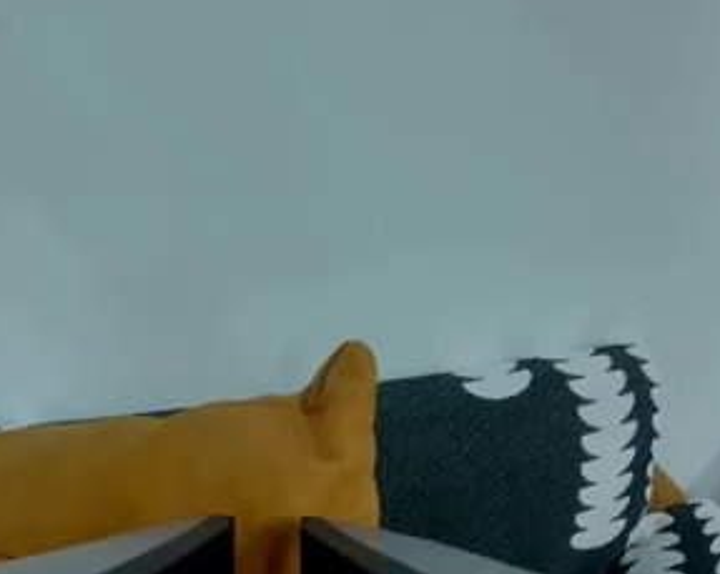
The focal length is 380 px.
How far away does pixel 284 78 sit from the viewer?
18.9 centimetres

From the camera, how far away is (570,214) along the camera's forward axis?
231 millimetres

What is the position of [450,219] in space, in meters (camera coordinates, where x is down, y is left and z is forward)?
(-0.039, -0.051, 0.222)

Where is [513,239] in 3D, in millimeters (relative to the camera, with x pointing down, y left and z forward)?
(-29, -91, 231)

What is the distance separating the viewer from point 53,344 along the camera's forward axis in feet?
0.678

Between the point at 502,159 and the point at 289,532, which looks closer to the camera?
the point at 289,532

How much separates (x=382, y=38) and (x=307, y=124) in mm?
60

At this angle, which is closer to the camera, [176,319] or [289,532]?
[289,532]

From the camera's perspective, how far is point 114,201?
0.628 ft

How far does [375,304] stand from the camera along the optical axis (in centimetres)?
23.0

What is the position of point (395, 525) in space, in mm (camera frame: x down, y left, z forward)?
(123, -24, 177)

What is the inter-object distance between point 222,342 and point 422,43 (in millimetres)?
205

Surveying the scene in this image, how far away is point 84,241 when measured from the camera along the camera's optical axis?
0.194 meters

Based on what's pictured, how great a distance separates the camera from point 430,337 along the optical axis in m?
0.237

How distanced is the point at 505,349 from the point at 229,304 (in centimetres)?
17.7

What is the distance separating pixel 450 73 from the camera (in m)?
0.200

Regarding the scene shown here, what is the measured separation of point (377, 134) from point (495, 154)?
0.067m

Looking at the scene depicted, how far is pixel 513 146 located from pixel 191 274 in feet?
0.649

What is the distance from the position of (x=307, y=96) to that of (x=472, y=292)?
0.475 feet

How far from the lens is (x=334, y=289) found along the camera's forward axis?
225 mm
